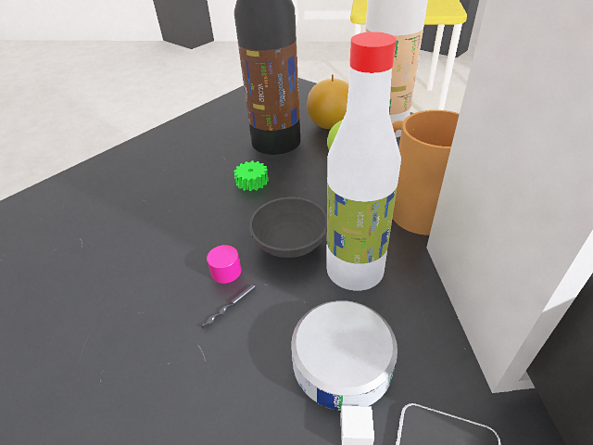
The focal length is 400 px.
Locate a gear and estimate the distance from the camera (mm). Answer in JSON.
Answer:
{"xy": [251, 175], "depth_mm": 527}

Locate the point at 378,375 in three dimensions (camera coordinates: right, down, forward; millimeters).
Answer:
(61, 114, 300)

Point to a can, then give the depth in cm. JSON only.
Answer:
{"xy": [344, 354], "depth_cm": 31.4}

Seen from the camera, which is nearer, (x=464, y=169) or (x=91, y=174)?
(x=464, y=169)

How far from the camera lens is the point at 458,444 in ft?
0.943

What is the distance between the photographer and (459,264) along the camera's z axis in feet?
1.188

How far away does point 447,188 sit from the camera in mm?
374

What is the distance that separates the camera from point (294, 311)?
15.25 inches

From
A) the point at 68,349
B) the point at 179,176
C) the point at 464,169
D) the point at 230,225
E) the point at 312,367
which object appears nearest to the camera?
the point at 312,367

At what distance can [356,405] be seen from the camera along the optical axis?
30.6cm

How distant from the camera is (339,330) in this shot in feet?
1.082

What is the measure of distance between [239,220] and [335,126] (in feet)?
0.603

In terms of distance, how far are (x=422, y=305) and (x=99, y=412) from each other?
0.971 feet

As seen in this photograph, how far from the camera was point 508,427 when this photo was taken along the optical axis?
0.990 feet

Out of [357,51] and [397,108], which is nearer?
[357,51]

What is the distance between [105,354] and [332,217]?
0.782 ft

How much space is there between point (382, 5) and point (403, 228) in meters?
0.278

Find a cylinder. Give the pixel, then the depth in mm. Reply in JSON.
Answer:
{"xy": [223, 263], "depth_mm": 405}

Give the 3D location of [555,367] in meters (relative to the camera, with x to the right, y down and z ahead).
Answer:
(0.181, 0.101, 0.281)

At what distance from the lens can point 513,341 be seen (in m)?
0.283
